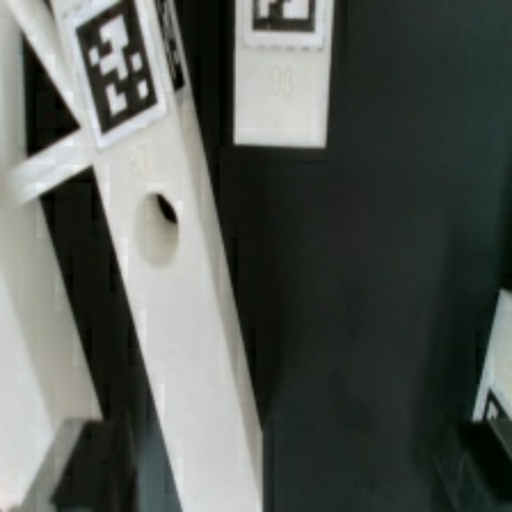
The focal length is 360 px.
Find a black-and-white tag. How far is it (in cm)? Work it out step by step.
Pixel: (110, 40)
Edges: (82, 78), (155, 59)
Span in the image = √((155 − 82)² + (78 − 59)²) = 75 px
Real span ≈ 2.3 cm
Depth = focal length × real span ÷ span in the image = 360 × 2.3 ÷ 75 = 11.0 cm
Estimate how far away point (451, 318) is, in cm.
16.5
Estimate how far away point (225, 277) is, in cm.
14.9
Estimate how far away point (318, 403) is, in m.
0.173
